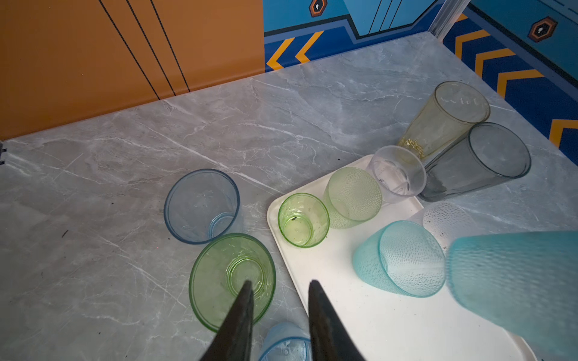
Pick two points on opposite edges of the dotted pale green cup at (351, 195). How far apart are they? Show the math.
True size ≈ 7.7 cm
Edge pixels: (343, 168), (360, 223)
Apparent size = sqrt((360 - 343)^2 + (223 - 168)^2) = 58 px
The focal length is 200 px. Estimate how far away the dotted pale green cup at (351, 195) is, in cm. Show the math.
Distance = focal length * true size / apparent size = 200 * 7.7 / 58 = 26.6 cm
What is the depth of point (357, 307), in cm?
31.2
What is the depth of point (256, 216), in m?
0.367
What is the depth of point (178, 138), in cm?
42.9
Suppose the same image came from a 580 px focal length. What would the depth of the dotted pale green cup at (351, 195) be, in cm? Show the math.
Distance = focal length * true size / apparent size = 580 * 7.7 / 58 = 77.0 cm
